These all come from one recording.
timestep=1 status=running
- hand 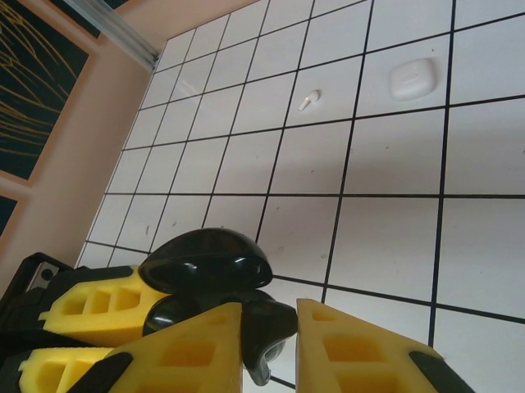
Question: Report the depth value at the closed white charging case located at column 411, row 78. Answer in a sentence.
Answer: In camera coordinates, the closed white charging case located at column 411, row 78 has a depth of 343 millimeters.

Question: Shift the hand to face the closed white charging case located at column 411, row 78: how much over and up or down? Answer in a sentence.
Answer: Centering the claw on the closed white charging case located at column 411, row 78 means moving it 156 millimeters to the right and 36 millimeters up.

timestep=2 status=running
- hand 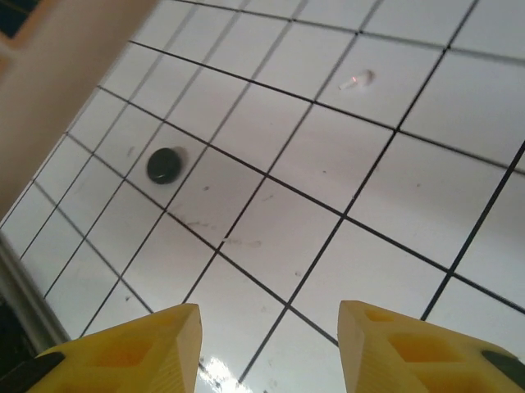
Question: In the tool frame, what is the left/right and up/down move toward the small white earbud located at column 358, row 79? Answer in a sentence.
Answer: The lateral and vertical move bringing the gripper in line with the small white earbud located at column 358, row 79 is 103 millimeters to the right and 33 millimeters up.

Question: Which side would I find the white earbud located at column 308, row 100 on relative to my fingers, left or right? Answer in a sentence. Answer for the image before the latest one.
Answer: The white earbud located at column 308, row 100 lies to the gripper's right.

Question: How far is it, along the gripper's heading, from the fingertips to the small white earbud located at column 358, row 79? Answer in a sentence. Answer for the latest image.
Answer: The remaining forward travel before the fingers are even with the small white earbud located at column 358, row 79 is 308 millimeters.

